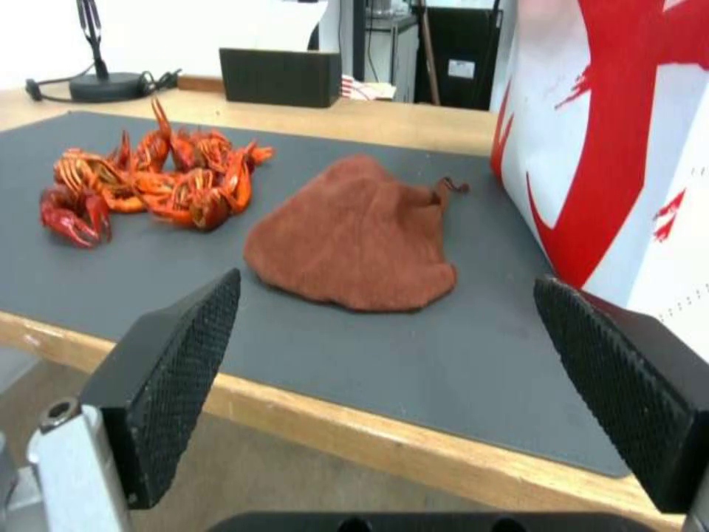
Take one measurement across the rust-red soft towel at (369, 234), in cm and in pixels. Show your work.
Actual size ~ 14.6 cm
Edges: (272, 212), (442, 251)
Size in pixels = sqrt((442 - 272)**2 + (251 - 212)**2) = 174 px
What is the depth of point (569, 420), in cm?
19.7
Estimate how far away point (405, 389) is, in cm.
21.1
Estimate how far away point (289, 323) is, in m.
0.251
